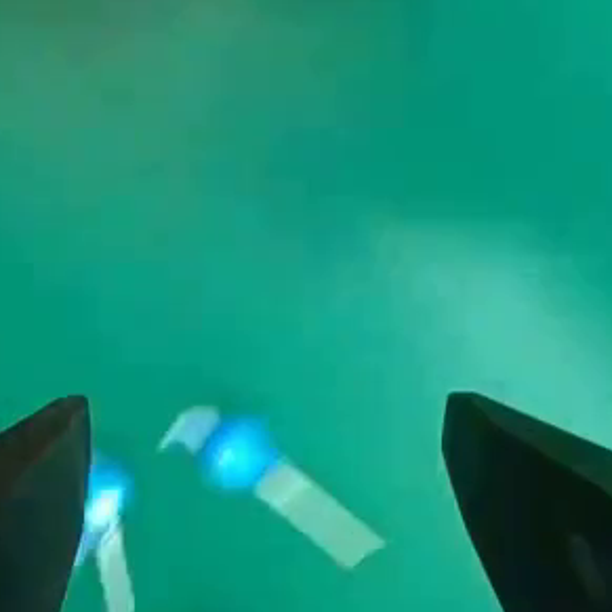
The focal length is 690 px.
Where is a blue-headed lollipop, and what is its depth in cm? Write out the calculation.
Location: (247, 465)
Edges: (182, 414), (377, 550)
Apparent span = sqrt((377 - 182)**2 + (550 - 414)**2) = 238 px
Actual span ~ 9.9 cm
Distance = focal length * actual span / apparent span = 690 * 9.9 / 238 = 28.7 cm
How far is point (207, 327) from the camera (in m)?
0.275
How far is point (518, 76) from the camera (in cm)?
23.0
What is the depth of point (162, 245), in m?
0.271
